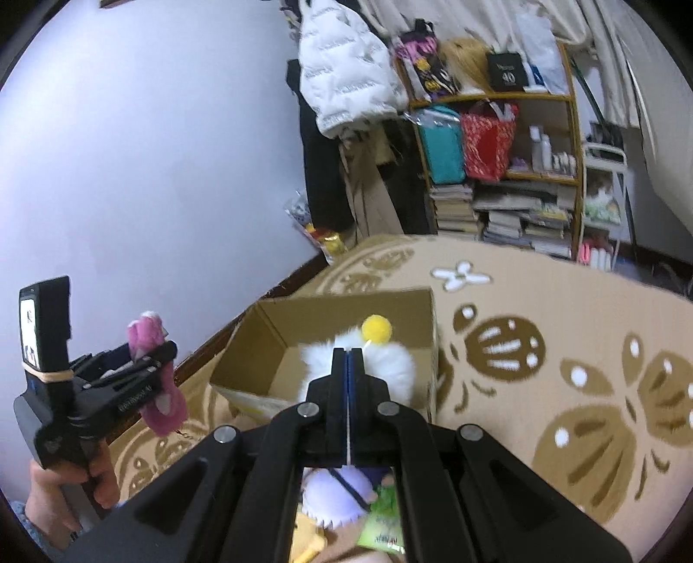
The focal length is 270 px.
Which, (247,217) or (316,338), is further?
(247,217)

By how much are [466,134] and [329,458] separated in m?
1.055

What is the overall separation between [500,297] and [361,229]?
94.1 centimetres

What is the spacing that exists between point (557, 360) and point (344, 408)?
32.9cm

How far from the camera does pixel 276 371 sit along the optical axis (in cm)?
39.1

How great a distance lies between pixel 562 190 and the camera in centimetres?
75.5

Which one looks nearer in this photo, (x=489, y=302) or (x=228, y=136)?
(x=489, y=302)

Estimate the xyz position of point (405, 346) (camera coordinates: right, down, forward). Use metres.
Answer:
(0.081, 0.080, 0.352)

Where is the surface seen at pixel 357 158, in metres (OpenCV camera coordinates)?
(0.051, -0.553, 1.054)

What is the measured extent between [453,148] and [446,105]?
196 millimetres

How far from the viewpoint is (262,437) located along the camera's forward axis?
0.069 metres

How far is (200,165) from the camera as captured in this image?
3.070ft

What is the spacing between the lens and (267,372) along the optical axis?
1.221 feet

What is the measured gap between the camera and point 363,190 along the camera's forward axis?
1.160 metres

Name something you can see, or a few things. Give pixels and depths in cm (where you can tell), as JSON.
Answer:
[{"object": "yellow pompom", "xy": [377, 327]}, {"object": "white fluffy toy", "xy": [390, 369]}, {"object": "box", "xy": [346, 312], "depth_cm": 33.6}, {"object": "beige patterned rug", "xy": [564, 346], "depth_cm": 26.7}, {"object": "pink plush", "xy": [166, 411], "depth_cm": 17.5}, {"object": "green packet", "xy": [382, 532]}]

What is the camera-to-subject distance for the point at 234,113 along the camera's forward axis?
3.124ft

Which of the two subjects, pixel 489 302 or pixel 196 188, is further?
pixel 196 188

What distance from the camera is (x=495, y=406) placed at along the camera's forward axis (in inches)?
9.91
